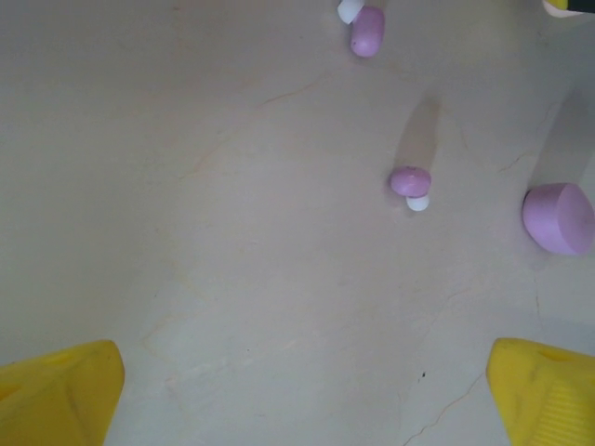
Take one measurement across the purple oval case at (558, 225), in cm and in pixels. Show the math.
Real size ≈ 4.9 cm
Edges: (558, 183), (558, 253)
Apparent size = 253 − 183 = 70 px
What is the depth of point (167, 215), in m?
0.131
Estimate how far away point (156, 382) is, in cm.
13.1
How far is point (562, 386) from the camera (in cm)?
6.8
